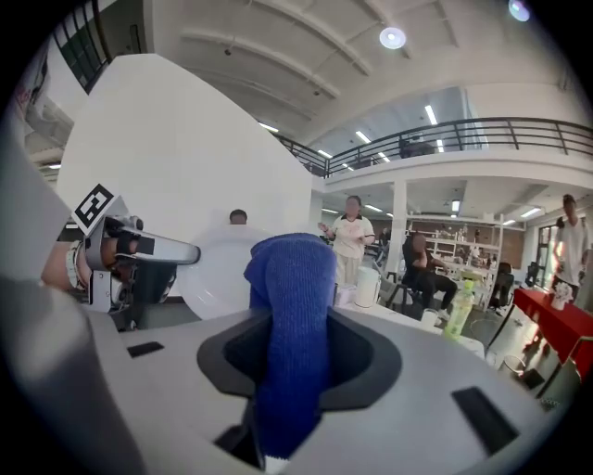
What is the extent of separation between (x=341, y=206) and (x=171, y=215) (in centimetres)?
661.1

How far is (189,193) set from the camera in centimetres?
131.1

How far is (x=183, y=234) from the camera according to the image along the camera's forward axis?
1.320m

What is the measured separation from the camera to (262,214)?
190.5 centimetres

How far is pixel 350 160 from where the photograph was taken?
4.039m

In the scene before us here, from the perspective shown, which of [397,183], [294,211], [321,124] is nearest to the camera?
[294,211]

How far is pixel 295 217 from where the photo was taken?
223.6 cm

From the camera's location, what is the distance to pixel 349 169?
4.461 m

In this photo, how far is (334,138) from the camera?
569.2 cm

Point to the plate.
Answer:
(217, 275)

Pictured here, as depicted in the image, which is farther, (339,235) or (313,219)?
(313,219)

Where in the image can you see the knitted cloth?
[295,278]

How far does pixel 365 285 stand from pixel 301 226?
72.97 inches

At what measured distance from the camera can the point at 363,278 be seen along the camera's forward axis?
54.3 cm

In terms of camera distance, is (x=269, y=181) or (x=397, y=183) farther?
(x=397, y=183)

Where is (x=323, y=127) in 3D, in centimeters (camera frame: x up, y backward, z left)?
(434.0, -464.2, -95.0)

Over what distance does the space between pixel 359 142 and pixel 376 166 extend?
4.062 metres

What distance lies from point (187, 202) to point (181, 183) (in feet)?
0.780

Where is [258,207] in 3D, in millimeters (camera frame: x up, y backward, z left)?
(418, -1861, 561)
